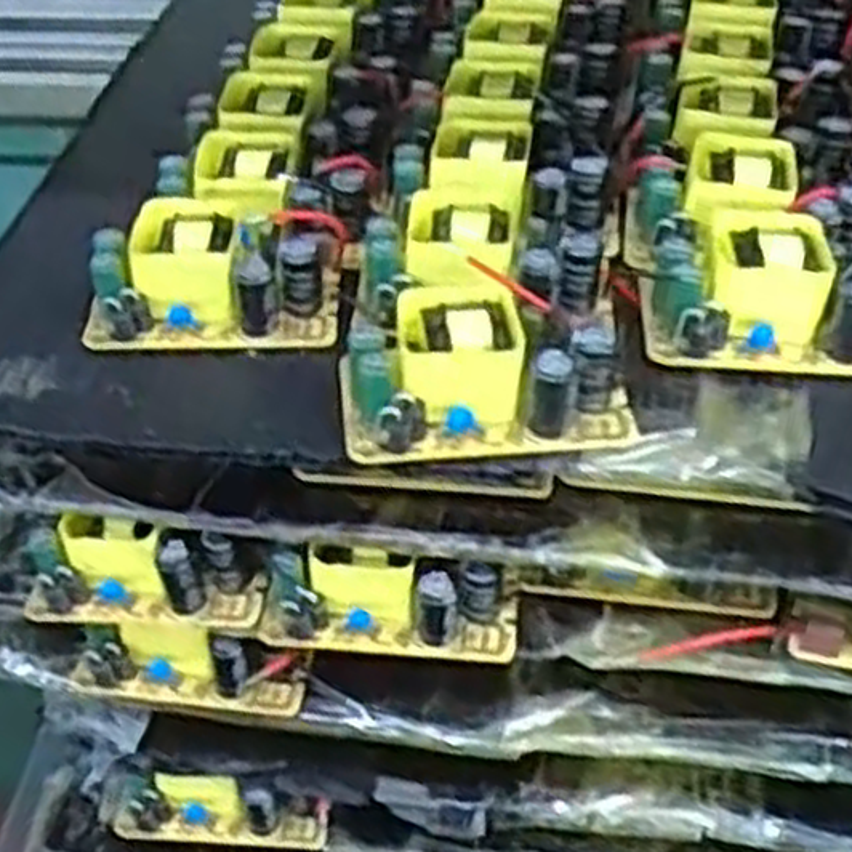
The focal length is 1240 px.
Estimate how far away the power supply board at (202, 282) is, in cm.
31.7
